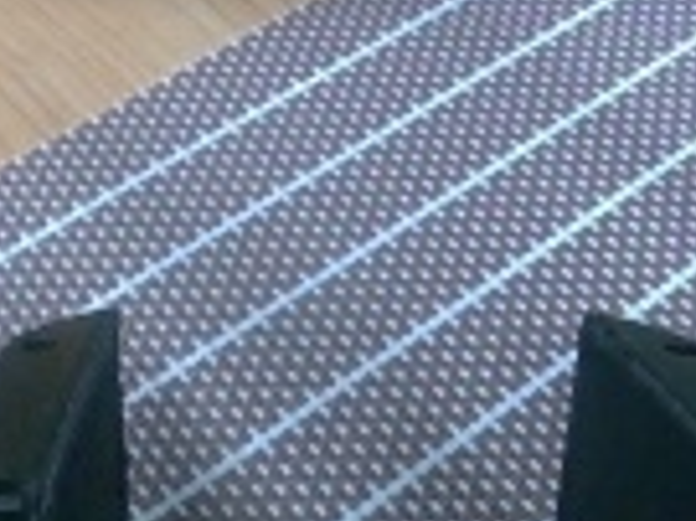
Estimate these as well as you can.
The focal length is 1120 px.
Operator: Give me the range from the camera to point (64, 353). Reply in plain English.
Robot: Point (64, 353) has a depth from the camera of 9 cm.
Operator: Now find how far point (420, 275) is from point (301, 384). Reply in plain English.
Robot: The real-world distance between point (301, 384) and point (420, 275) is approximately 2 cm.
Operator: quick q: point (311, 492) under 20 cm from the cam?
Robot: yes
